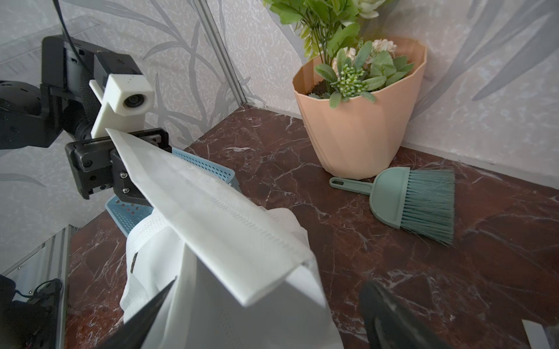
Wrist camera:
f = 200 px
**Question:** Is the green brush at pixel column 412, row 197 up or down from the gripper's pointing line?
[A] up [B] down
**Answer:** [B]

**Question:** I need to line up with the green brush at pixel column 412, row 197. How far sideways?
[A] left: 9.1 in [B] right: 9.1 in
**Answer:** [B]

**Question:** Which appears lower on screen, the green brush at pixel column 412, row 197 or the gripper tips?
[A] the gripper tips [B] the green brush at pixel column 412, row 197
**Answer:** [A]

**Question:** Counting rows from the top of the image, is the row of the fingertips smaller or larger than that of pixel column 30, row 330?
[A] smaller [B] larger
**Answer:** [A]

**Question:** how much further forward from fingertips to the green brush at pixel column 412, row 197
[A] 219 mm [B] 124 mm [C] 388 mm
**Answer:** [A]

